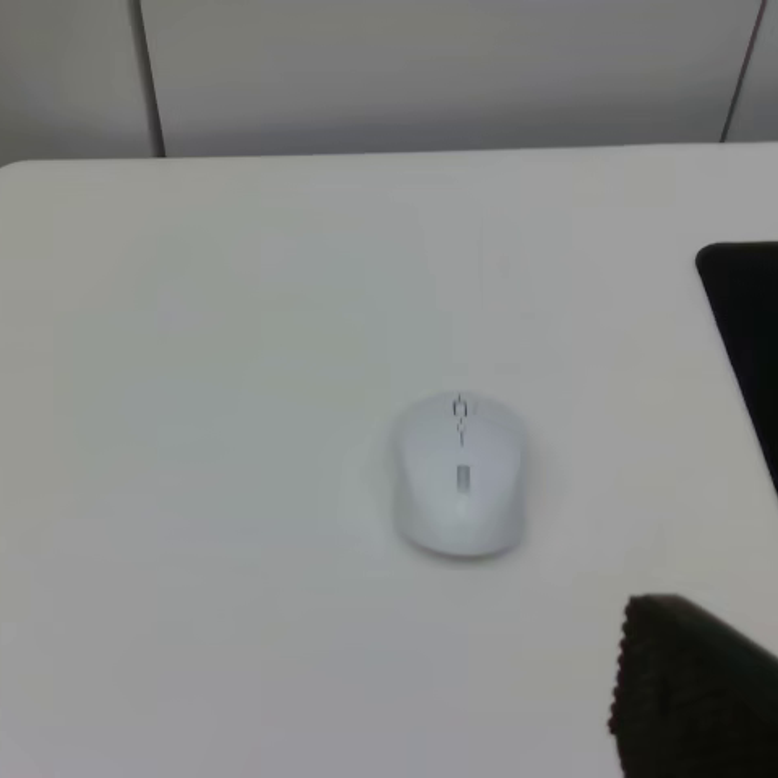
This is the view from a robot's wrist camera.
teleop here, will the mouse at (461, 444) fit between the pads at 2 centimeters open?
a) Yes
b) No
b
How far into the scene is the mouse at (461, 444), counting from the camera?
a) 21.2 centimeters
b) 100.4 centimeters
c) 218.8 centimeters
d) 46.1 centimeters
d
